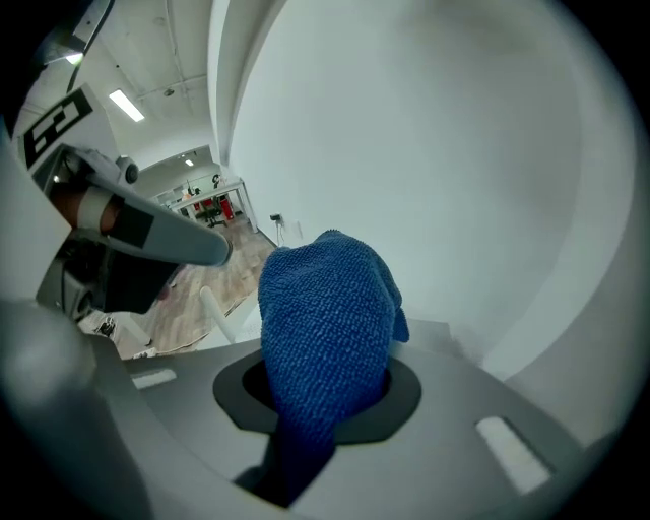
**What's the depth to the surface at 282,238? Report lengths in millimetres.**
About 1062 millimetres.

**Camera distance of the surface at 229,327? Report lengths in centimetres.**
Somewhere near 21.6 centimetres.

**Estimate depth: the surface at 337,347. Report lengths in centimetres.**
It's about 5.4 centimetres away.

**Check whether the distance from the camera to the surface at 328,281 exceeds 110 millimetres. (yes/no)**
No

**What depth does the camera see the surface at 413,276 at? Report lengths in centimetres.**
The camera is 30.3 centimetres from the surface at 413,276.

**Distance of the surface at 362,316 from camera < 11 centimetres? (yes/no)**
Yes

